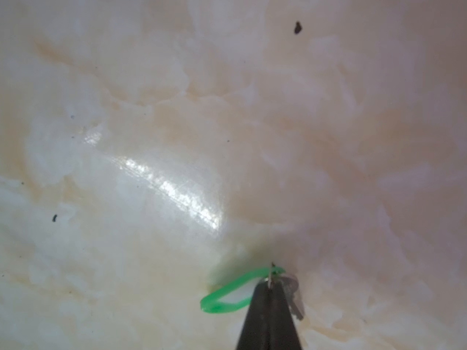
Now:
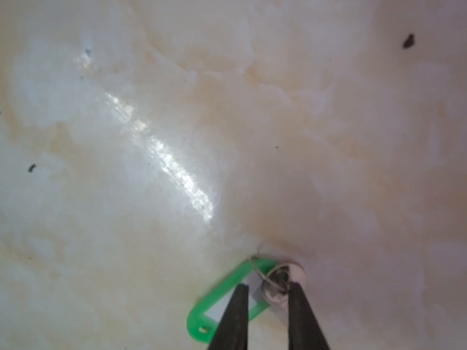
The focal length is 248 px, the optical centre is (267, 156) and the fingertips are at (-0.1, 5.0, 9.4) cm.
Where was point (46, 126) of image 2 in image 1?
[57, 182]
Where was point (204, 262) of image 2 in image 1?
[203, 252]
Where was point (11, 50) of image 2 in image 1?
[20, 135]
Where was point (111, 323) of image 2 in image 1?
[146, 329]
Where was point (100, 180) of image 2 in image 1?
[106, 211]
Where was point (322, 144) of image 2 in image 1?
[261, 126]
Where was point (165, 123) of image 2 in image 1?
[140, 151]
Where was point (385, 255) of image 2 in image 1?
[345, 201]
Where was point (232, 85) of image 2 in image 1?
[180, 106]
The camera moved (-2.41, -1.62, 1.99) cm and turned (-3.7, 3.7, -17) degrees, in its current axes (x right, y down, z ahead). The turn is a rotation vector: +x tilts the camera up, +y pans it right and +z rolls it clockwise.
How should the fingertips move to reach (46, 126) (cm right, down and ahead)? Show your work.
Match in image 1: (57, 182)
Lens distortion: small, but non-square pixels can throw off triangulation
Depth ≈ 8.9 cm
Right of the camera = (x - centre x) × depth / focal length = (46 - 267) × 8.9 / 248 = -7.9 cm
Down from the camera = (y - centre y) × depth / focal length = (126 - 156) × 8.9 / 248 = -1.1 cm
From the fingertips = (right, down, depth) - fingertips = (-7.9, -1.1, 8.9) - (-0.1, 5.0, 9.4) = (-7.8, -6.1, -0.5) cm
Between the fingers? no
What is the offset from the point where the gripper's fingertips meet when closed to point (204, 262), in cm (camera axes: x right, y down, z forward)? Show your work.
Match in image 1: (203, 252)
Lens distortion: small
Corrected for the turn = (203, 252) rotated by (3.7, -3.7, 17) degrees = (164, 211)
Shift in y = 211 - 262 = -51 px
Pixels from centre = 211 - 156 = 55 px
Depth = (focal length × move down - pixels from centre × move ahead) / shift = (248 × (-1.62) - 55 × 1.99) / (-51) = (-401.76 - 109.45) / (-51) = -511.21 / (-51) = 10.0 cm
Right of the camera ≈ -2.5 cm
Down from the camera ≈ 4.0 cm
From the fingertips = (right, down, depth) - fingertips = (-2.5, 4.0, 10.0) - (-0.1, 5.0, 9.4) = (-2.4, -1.0, 0.6) cm
Between the fingers? maybe
